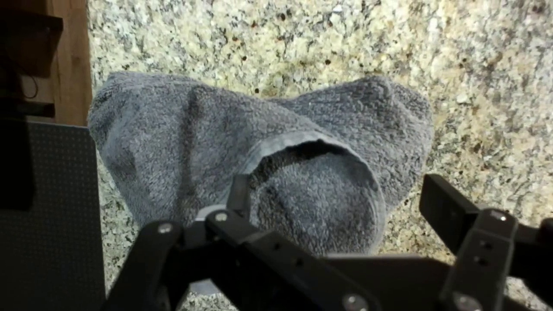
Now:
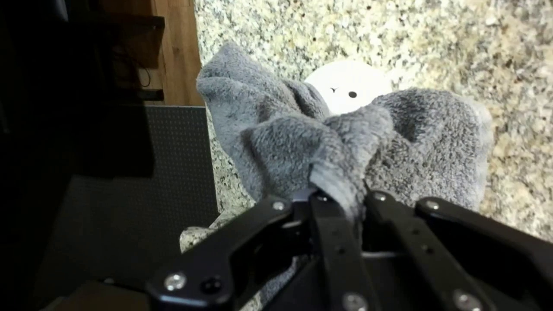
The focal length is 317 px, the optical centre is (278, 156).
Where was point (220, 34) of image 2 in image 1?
[125, 66]
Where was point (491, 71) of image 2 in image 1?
[459, 154]
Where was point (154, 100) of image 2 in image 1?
[41, 116]
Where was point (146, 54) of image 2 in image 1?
[34, 59]
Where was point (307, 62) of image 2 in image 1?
hidden
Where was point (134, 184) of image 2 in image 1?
[2, 218]
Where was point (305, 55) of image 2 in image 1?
hidden
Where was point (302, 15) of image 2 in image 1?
[243, 58]
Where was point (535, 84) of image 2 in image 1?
[501, 172]
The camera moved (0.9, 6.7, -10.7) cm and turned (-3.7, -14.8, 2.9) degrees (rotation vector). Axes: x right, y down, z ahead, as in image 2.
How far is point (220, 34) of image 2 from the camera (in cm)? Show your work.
Match in image 1: (125, 66)
Lens distortion: small
Without the rotation = (125, 66) rotated by (3.7, 14.8, -2.9) degrees = (210, 58)
Shift in y = 58 - 34 = 24 px
Pixels from centre = 58 - 156 = -98 px
Depth = (focal length * move down - pixels from centre * move ahead) / shift = (317 * 6.7 - (-98) * (-10.7)) / 24 = (2123.9 - 1048.6) / 24 = 1075.3 / 24 = 44.8 cm
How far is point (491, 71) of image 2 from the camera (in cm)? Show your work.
Match in image 1: (459, 154)
Lens distortion: small
Without the rotation = (459, 154) rotated by (3.7, 14.8, -2.9) degrees = (590, 117)
Shift in x = 590 - 491 = 99 px
Pixels from centre = 590 - 278 = 312 px
Depth = (focal length * move right - pixels from centre * move ahead) / shift = (317 * 0.9 - 312 * (-10.7)) / 99 = (285.3 - (-3338.4)) / 99 = 3623.7 / 99 = 36.6 cm
